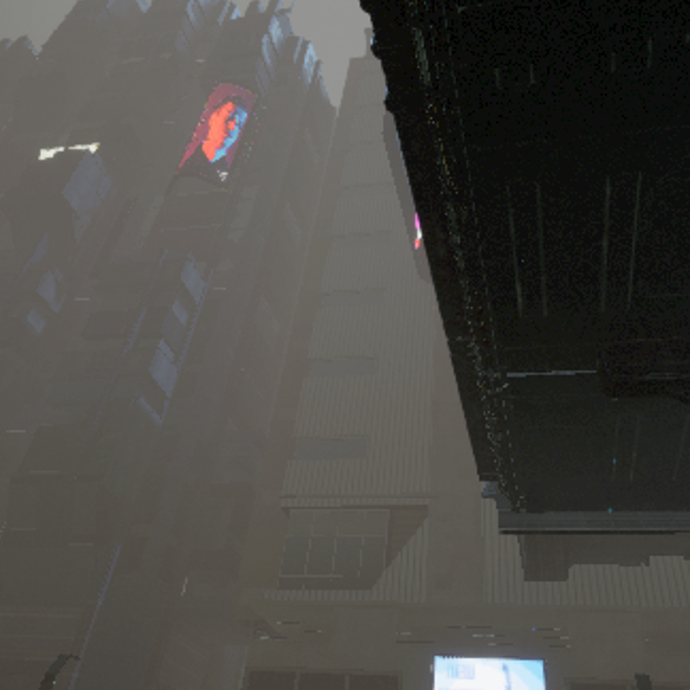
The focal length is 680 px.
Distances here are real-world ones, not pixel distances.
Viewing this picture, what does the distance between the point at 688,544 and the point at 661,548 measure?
1.00 m

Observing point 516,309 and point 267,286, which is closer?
point 516,309

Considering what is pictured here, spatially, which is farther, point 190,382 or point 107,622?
point 190,382

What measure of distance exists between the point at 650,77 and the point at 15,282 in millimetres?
56297

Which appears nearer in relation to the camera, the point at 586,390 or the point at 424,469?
the point at 586,390

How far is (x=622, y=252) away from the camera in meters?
8.98

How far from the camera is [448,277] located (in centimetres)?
1103

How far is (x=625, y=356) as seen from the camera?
10363 mm

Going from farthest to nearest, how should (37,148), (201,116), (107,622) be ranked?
(37,148), (201,116), (107,622)

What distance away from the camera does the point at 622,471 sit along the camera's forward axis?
46.5ft

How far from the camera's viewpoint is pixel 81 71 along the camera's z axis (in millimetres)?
78066

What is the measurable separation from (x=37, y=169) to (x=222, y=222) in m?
18.1

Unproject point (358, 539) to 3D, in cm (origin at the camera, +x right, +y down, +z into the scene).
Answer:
(95, 1078, 4066)

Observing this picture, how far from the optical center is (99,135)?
219 ft

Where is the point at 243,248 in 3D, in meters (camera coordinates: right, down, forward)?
(-8.27, -8.32, 56.83)

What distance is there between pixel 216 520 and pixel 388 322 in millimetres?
16989

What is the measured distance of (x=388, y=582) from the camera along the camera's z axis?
38288mm

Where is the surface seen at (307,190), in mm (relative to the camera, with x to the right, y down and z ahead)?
(-3834, -16613, 71131)

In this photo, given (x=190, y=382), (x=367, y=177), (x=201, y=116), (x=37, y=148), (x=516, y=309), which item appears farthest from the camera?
(x=37, y=148)

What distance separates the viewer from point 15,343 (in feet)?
173

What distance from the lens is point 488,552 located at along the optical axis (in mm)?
37712

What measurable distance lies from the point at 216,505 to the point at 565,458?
35565 mm

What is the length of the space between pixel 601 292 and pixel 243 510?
39.6 metres
